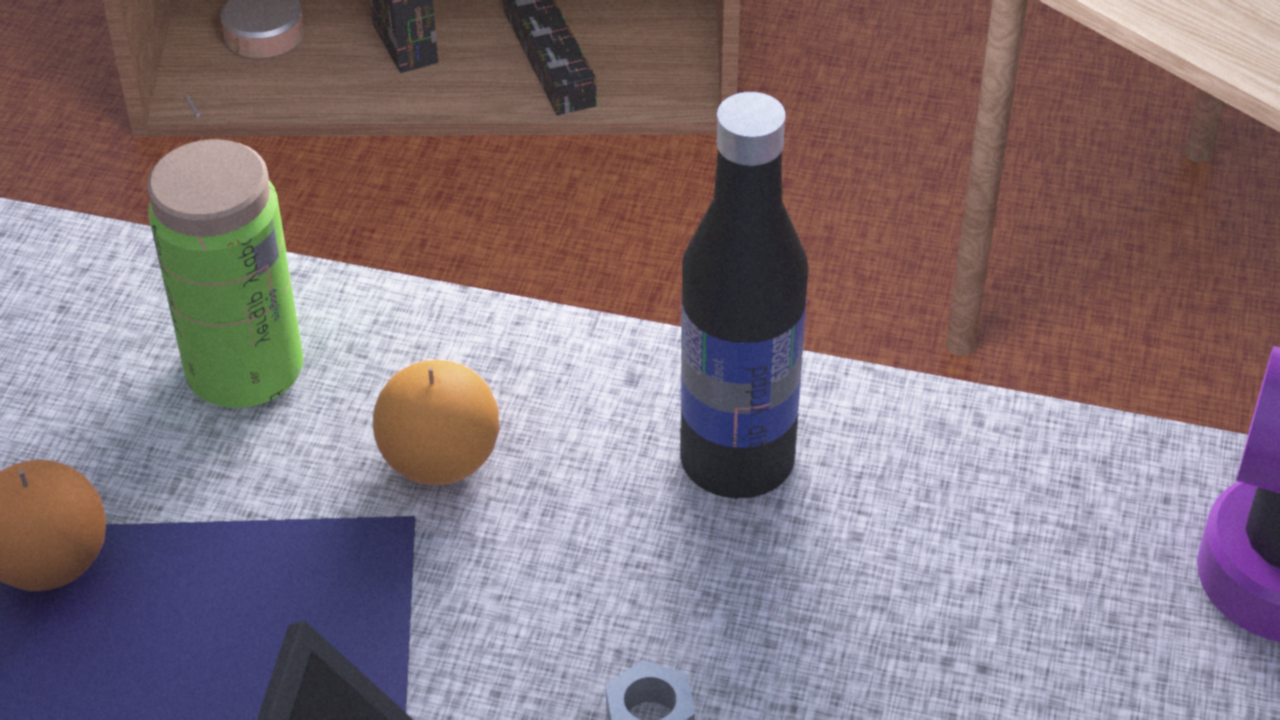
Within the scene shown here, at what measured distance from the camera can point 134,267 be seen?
4.130 feet

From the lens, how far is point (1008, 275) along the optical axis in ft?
7.086

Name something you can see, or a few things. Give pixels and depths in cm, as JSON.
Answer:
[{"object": "jar", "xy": [225, 272], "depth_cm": 110.6}]

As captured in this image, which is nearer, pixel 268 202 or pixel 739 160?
pixel 739 160

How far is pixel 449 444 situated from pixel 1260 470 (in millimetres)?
388

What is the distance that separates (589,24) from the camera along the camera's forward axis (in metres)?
2.403

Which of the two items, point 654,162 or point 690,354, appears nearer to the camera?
point 690,354

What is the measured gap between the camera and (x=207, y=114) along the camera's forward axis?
2.305 meters

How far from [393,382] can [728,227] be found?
0.674ft

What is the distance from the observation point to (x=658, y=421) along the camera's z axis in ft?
3.862

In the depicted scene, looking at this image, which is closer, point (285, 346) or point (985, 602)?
point (985, 602)

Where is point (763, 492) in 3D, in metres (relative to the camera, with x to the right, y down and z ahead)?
(0.063, 0.068, 1.141)

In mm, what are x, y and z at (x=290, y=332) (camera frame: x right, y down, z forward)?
(-182, -14, 1167)

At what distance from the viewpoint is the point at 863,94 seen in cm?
234.5

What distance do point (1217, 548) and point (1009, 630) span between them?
0.351 ft

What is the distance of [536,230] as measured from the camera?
2.207 m

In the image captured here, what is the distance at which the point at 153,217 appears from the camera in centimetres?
110.7

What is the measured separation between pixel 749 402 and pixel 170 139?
135.2 cm
